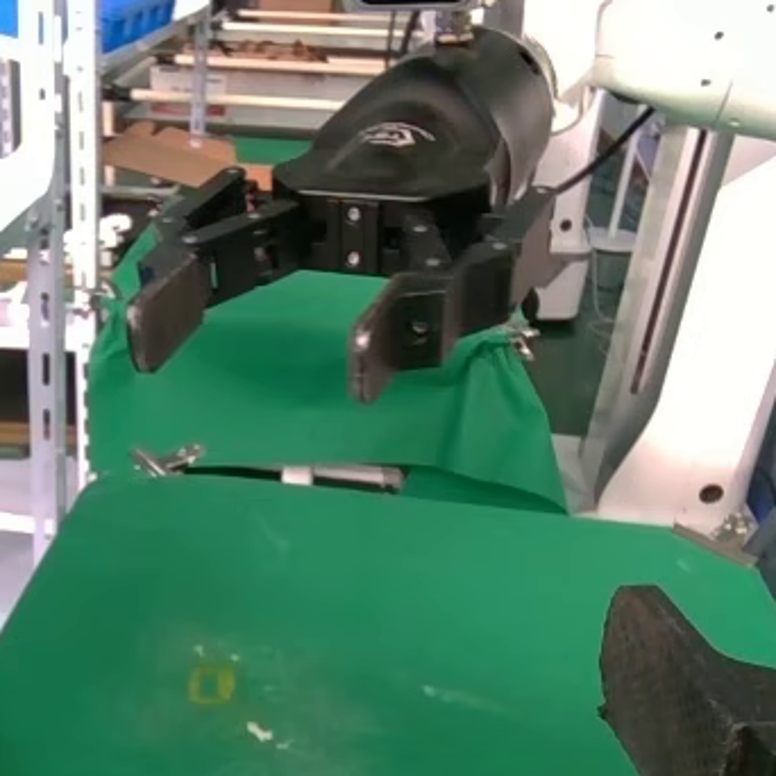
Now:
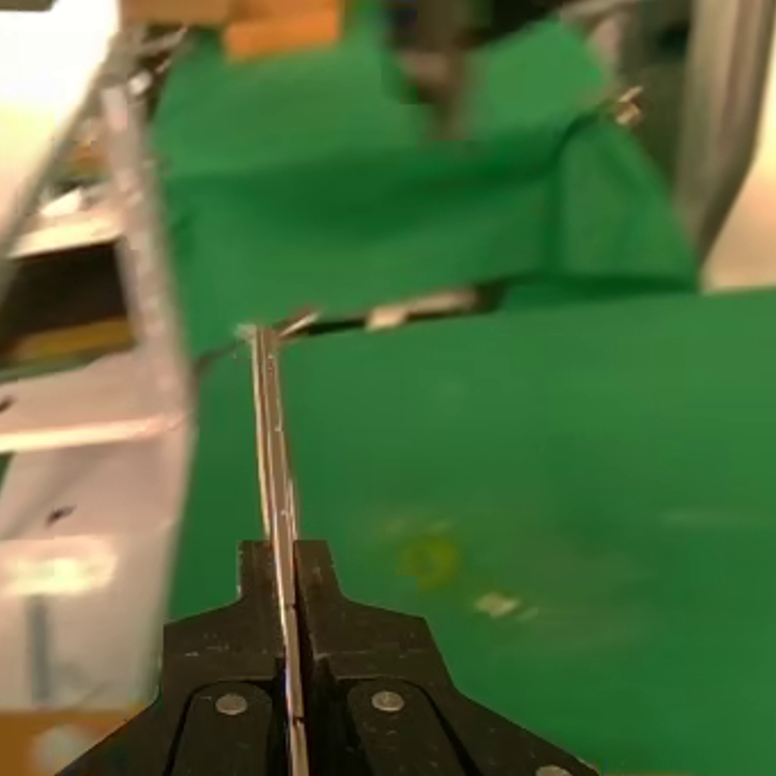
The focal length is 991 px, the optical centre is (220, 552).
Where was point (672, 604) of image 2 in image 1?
[403, 760]
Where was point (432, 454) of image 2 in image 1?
[252, 596]
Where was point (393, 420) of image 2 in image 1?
[230, 561]
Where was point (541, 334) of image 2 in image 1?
[380, 516]
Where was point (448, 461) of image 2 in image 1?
[263, 605]
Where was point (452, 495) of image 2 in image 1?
[256, 634]
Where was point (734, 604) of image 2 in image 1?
[453, 770]
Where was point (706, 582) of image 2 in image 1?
[438, 747]
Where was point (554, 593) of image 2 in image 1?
[310, 731]
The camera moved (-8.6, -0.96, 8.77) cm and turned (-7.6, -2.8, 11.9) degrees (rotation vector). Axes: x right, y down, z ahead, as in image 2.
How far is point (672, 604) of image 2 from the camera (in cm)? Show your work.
Same point in image 1: (403, 760)
Lens distortion: small
Corrected for the turn = (403, 760) rotated by (7.6, 2.8, -11.9) degrees = (475, 581)
Parallax in x = 475 - 672 = -197 px
Pixels from centre = 475 - 220 = 255 px
Depth = (focal length × move right - pixels from centre × move ahead) / parallax = (991 × (-8.6) - 255 × 8.77) / (-197) = (-8522.6 - 2236.35) / (-197) = -10758.95 / (-197) = 54.6 cm
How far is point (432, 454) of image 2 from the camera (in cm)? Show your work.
Same point in image 1: (252, 596)
Lens distortion: small
Corrected for the turn = (252, 596) rotated by (7.6, 2.8, -11.9) degrees = (295, 452)
Parallax in x = 295 - 432 = -137 px
Pixels from centre = 295 - 220 = 75 px
Depth = (focal length × move right - pixels from centre × move ahead) / parallax = (991 × (-8.6) - 75 × 8.77) / (-137) = (-8522.6 - 657.75) / (-137) = -9180.35 / (-137) = 67.0 cm
